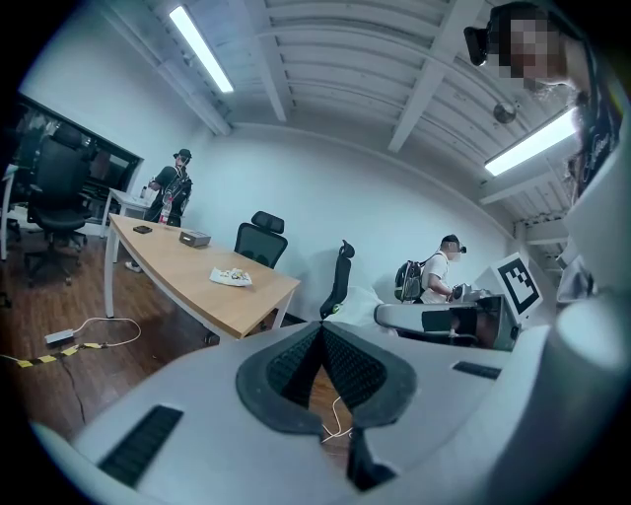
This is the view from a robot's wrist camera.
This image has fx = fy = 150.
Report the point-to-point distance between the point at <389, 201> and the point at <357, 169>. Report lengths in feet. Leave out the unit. 2.1
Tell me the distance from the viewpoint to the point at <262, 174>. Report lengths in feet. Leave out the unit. 6.5
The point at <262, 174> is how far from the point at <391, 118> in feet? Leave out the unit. 6.5
